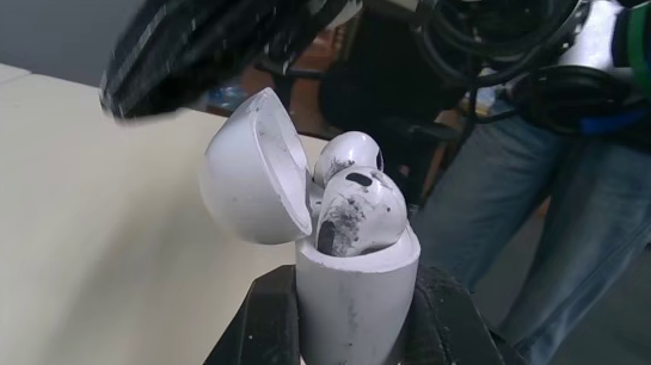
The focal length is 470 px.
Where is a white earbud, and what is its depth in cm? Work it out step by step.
Position in the image: (363, 214)
Opposite edges: (361, 167), (361, 253)
Span in pixels = 253 − 167 = 86 px
True span ≈ 1.4 cm
Depth = focal length × true span ÷ span in pixels = 470 × 1.4 ÷ 86 = 7.7 cm
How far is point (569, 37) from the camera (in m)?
0.271
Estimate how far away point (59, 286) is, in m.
0.238
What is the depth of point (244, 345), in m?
0.067
